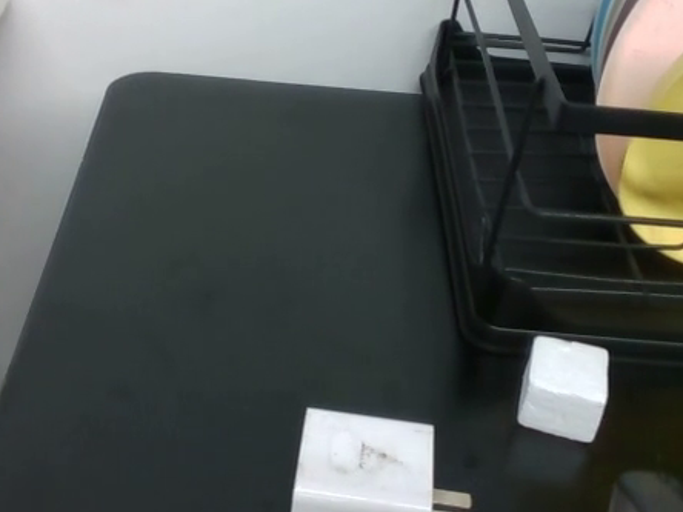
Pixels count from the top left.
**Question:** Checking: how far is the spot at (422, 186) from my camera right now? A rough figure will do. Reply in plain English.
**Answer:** The spot at (422, 186) sits 596mm from the camera.

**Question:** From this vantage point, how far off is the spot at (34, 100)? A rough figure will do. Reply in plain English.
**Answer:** The camera is separated from the spot at (34, 100) by 704mm.

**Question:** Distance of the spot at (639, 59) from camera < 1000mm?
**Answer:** yes

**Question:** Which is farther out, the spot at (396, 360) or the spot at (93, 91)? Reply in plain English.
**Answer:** Of the spot at (396, 360) and the spot at (93, 91), the one with the larger depth is the spot at (93, 91).

